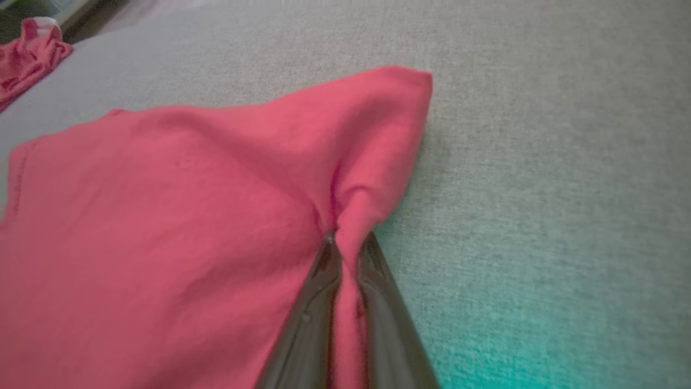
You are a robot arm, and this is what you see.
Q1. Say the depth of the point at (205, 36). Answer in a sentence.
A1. I'd say 8.6 in.

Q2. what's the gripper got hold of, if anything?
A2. it's pinching a piece of pinkish-red fabric.

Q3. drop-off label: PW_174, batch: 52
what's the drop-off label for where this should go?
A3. the drop-off label is PW_174.

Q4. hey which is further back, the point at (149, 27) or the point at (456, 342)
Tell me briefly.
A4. The point at (149, 27), I'd say.

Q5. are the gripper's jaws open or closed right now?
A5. closed

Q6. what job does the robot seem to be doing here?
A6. it looks like it's handling laundry, maybe folding or picking up a garment.

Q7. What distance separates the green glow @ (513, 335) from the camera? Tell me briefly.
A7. Somewhere near 3.0 in.

